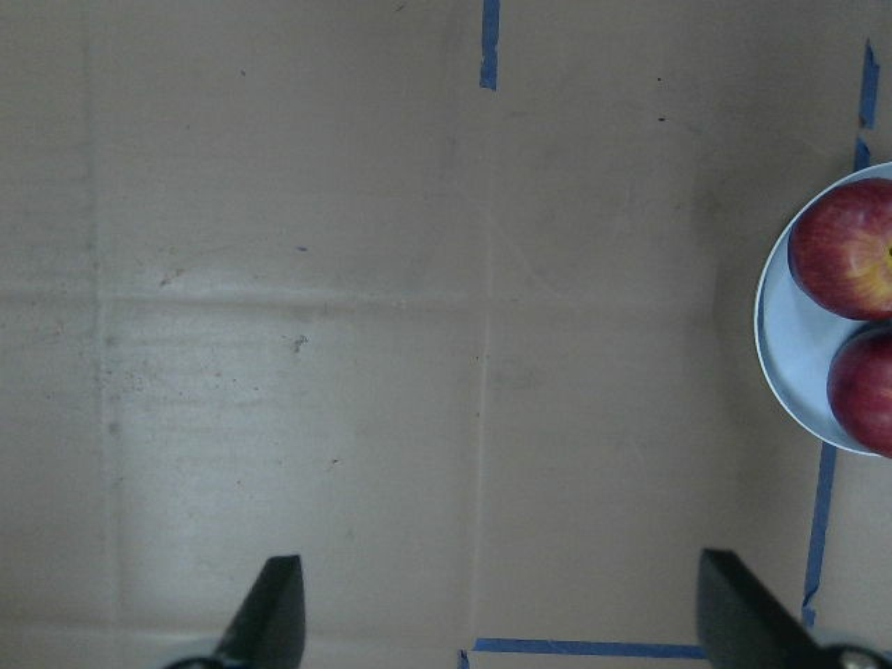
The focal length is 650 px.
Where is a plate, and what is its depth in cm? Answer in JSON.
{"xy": [800, 335], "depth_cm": 41.2}
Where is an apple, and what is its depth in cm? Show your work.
Location: (841, 240)
Opposite edges: (840, 187), (840, 315)
Span in the image = 315 − 187 = 128 px
Physical span ≈ 7.2 cm
Depth = focal length × physical span / span in the image = 650 × 7.2 / 128 = 36.6 cm
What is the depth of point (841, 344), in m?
0.412
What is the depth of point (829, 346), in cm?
41.3
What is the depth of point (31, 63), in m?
0.399
